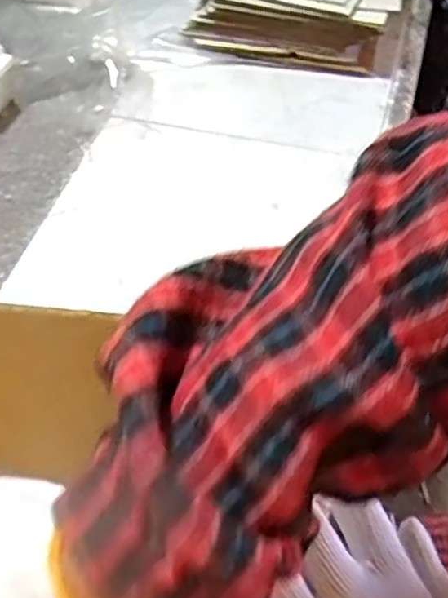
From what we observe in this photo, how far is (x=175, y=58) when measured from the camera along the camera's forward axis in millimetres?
794

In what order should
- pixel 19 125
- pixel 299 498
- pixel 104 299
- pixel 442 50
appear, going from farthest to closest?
pixel 442 50 > pixel 19 125 > pixel 104 299 > pixel 299 498

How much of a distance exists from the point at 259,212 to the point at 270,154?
89 mm

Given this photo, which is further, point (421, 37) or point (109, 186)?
point (421, 37)

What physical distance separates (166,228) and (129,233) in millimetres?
37

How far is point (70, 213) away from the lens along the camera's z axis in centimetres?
66.6

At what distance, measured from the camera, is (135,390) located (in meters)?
0.201

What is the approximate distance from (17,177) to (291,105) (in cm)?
31.9

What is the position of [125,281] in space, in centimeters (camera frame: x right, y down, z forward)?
(-9.2, -1.7, 60.9)

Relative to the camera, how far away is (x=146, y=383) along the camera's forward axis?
20.4 cm

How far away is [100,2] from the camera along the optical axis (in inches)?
34.92

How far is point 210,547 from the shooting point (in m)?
0.188

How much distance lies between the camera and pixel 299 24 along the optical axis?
0.736 m

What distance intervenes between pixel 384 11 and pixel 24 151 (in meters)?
0.440

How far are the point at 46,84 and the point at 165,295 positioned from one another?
0.649 m

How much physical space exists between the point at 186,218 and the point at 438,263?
485mm

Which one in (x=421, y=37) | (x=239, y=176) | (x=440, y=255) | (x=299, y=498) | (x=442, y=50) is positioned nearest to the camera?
(x=440, y=255)

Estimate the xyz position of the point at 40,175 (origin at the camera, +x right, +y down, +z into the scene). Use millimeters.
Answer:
(-202, -136, 709)

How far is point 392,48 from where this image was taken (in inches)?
30.52

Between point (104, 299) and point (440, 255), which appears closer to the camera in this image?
point (440, 255)

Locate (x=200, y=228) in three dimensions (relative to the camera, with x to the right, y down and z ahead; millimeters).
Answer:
(-23, -69, 634)

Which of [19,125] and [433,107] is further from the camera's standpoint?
[433,107]

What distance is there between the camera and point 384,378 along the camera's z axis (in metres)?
0.182
